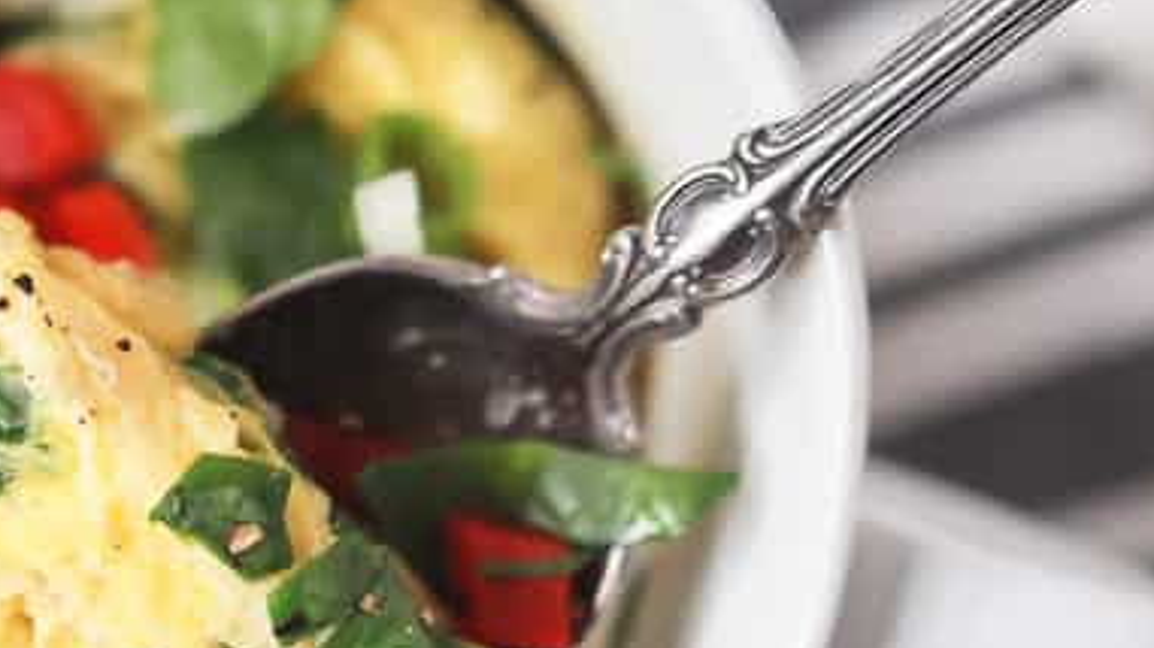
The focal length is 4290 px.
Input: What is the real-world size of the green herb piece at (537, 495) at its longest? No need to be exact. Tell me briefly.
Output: Around 2 centimetres, longest side.
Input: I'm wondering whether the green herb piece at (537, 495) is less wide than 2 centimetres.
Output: Yes.
